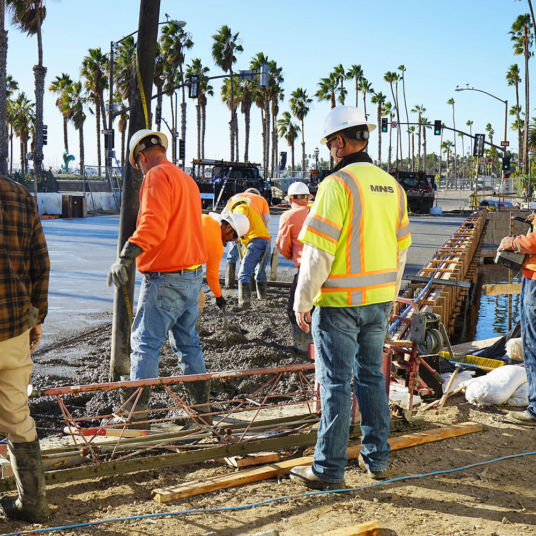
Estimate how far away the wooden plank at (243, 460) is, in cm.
406.6
